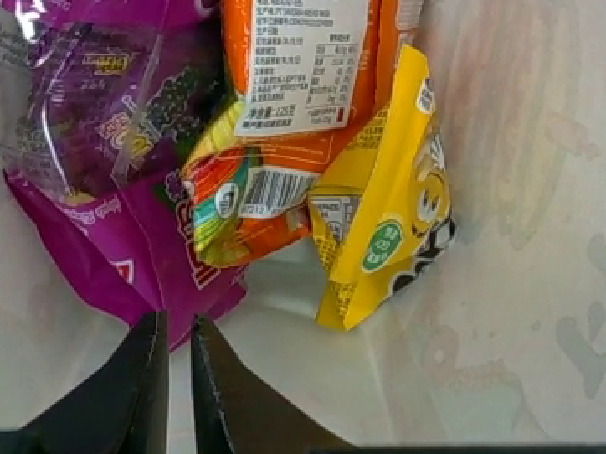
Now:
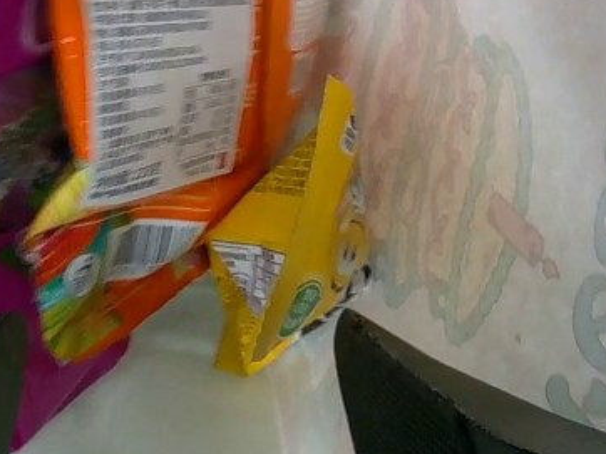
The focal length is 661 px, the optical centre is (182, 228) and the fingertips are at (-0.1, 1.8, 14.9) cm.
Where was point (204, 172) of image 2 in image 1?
[325, 122]
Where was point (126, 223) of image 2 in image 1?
[260, 165]
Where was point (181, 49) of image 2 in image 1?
[316, 11]
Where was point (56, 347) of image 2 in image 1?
[204, 258]
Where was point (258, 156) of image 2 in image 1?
[366, 117]
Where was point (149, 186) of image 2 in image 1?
[285, 125]
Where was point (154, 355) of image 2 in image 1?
[265, 311]
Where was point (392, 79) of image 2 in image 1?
[470, 52]
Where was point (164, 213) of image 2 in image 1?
[288, 162]
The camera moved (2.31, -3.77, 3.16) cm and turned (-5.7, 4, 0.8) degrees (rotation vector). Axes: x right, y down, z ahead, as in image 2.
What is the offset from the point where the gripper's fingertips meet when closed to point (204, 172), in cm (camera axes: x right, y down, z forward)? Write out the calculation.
Same point in image 1: (325, 122)
Lens distortion: small
Without the rotation = (325, 122) rotated by (5.7, -4, -0.8) degrees = (278, 53)
Disparity in y = 53 - 172 = -119 px
Pixels from centre = 53 - 228 = -175 px
Depth = (focal length × move down - pixels from centre × move ahead) / disparity = (661 × (-3.77) - (-175) × 3.16) / (-119) = (-2491.97 - (-553)) / (-119) = -1938.97 / (-119) = 16.3 cm
Right of the camera = (x - centre x) × depth / focal length = (204 - 182) × 16.3 / 661 = 0.5 cm
Down from the camera = (y - centre y) × depth / focal length = (172 - 228) × 16.3 / 661 = -1.4 cm
From the fingertips = (right, down, depth) - fingertips = (0.5, -1.4, 16.3) - (-0.1, 1.8, 14.9) = (0.6, -3.2, 1.4) cm
Between the fingers? no
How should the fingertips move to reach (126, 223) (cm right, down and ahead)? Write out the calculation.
Same point in image 1: (260, 165)
Lens distortion: small
Without the rotation = (260, 165) rotated by (5.7, -4, -0.8) degrees = (213, 98)
Disparity in y = 98 - 223 = -125 px
Pixels from centre = 98 - 228 = -130 px
Depth = (focal length × move down - pixels from centre × move ahead) / disparity = (661 × (-3.77) - (-130) × 3.16) / (-125) = (-2491.97 - (-410.8)) / (-125) = -2081.17 / (-125) = 16.6 cm
Right of the camera = (x - centre x) × depth / focal length = (126 - 182) × 16.6 / 661 = -1.4 cm
Down from the camera = (y - centre y) × depth / focal length = (223 - 228) × 16.6 / 661 = -0.1 cm
From the fingertips = (right, down, depth) - fingertips = (-1.4, -0.1, 16.6) - (-0.1, 1.8, 14.9) = (-1.3, -1.9, 1.7) cm
Between the fingers? no
